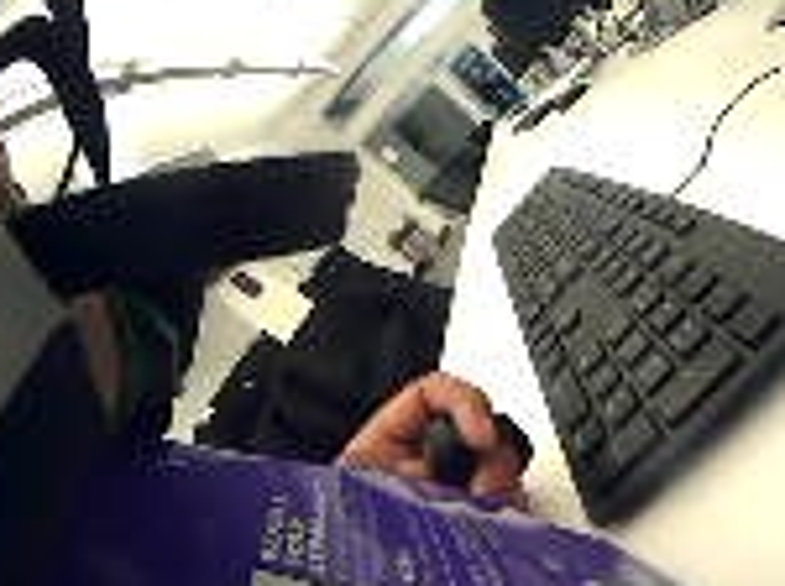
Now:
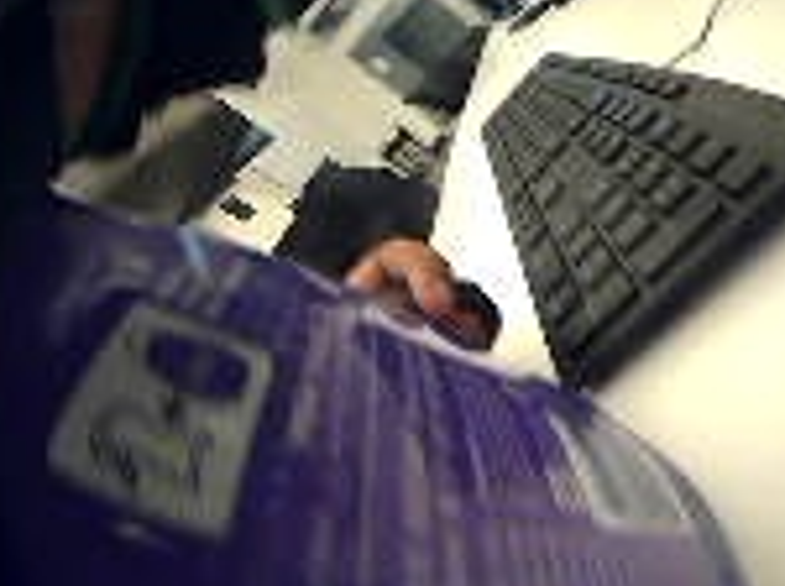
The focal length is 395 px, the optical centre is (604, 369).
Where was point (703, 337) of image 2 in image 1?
[723, 476]
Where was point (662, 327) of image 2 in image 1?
[683, 467]
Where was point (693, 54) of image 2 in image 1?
[696, 178]
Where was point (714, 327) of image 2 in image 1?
[732, 466]
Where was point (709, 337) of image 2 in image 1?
[728, 476]
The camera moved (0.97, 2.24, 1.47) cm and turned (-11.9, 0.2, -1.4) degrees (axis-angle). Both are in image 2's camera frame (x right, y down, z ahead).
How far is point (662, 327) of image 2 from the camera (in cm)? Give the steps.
Same point in image 1: (683, 467)
Lens distortion: small
Without the rotation = (683, 467) rotated by (11.9, -0.2, 1.4) degrees = (678, 385)
Disparity in y = 385 - 327 = 58 px
Pixels from centre = 385 - 369 = 16 px
Depth = (focal length · move down - pixels from centre · move ahead) / disparity = (395 · 2.24 - 16 · 1.47) / 58 = (884.8 - 23.52) / 58 = 861.28 / 58 = 14.8 cm
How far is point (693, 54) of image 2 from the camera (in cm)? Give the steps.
Same point in image 1: (696, 178)
Lens distortion: too large to triangulate
Depth ≈ 21.1 cm
